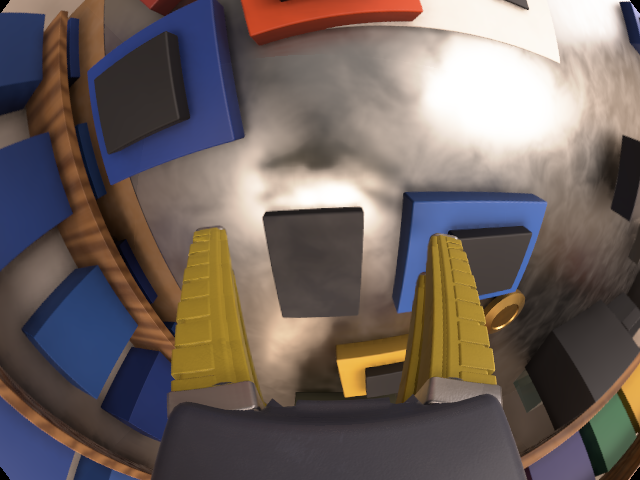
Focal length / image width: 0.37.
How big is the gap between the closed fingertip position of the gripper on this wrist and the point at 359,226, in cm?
7.1

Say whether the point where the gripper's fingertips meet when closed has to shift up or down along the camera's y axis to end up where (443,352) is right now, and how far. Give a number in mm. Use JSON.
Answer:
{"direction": "down", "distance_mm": 24}

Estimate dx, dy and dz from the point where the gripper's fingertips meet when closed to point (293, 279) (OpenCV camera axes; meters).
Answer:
(-0.032, 0.028, 0.090)

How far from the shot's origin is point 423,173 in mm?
196

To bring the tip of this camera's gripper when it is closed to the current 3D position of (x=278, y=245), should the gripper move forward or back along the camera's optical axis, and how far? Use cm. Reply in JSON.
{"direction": "forward", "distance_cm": 7.0}

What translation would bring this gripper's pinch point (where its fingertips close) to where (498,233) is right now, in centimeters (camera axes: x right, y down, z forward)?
(16.2, -1.8, 3.2)

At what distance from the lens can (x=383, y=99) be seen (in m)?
0.165

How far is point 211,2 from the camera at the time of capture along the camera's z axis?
0.098 m

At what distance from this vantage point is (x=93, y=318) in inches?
11.76

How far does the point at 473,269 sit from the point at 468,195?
0.232 feet

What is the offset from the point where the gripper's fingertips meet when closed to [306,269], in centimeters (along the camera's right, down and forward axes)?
(-1.9, 1.7, 8.4)

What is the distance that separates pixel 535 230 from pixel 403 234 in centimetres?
17.1

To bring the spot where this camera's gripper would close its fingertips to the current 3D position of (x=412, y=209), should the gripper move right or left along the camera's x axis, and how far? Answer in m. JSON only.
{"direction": "right", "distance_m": 0.071}

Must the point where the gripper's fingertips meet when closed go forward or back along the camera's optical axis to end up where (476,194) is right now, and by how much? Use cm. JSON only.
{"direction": "forward", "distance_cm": 4.6}

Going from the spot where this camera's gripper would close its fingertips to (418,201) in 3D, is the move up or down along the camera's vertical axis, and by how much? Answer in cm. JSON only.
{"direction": "up", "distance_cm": 4.3}

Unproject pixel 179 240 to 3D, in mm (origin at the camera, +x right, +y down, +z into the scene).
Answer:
(-156, 1, 230)

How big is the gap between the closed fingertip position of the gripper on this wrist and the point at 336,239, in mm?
69

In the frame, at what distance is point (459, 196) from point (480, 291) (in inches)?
4.18

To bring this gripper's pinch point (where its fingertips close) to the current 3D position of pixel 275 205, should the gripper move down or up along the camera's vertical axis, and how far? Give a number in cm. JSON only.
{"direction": "up", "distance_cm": 4.3}

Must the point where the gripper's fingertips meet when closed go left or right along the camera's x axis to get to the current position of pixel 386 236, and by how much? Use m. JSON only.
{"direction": "right", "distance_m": 0.060}
